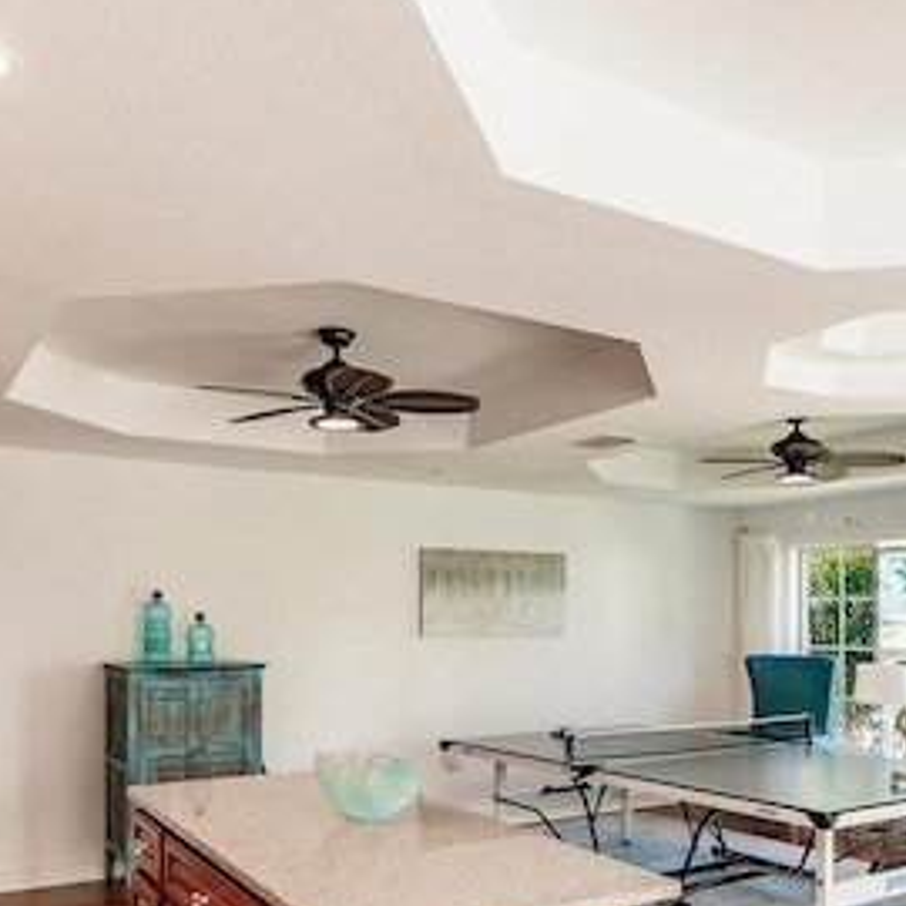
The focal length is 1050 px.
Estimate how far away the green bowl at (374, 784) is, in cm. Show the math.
Endpoints: (318, 785), (420, 785)
Actual span ~ 26.4 cm
Span in the image = 420 - 318 = 102 px
Depth = focal length * actual span / span in the image = 1050 * 26.4 / 102 = 271.8 cm
